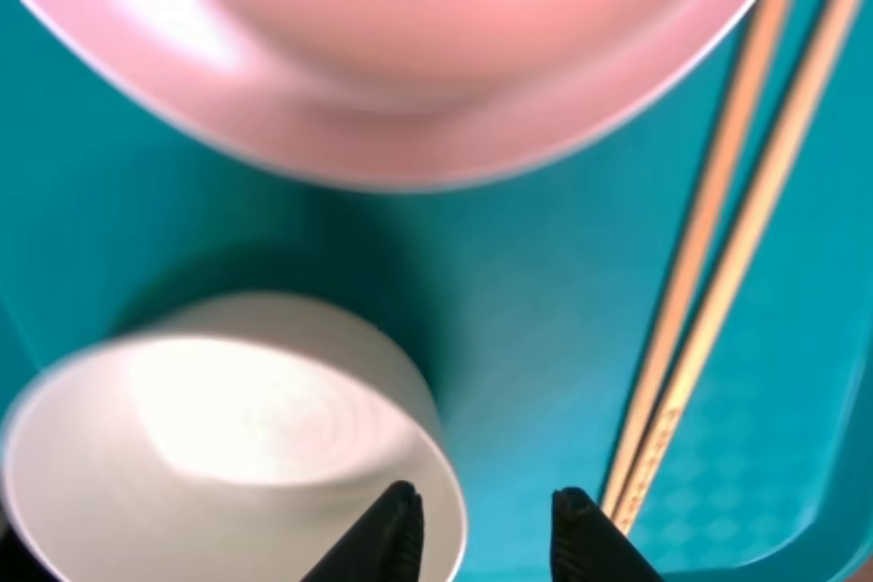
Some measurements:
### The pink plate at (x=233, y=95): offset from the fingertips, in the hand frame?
59 millimetres left / 60 millimetres up / 68 millimetres forward.

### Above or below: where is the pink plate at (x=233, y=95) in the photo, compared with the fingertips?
Above.

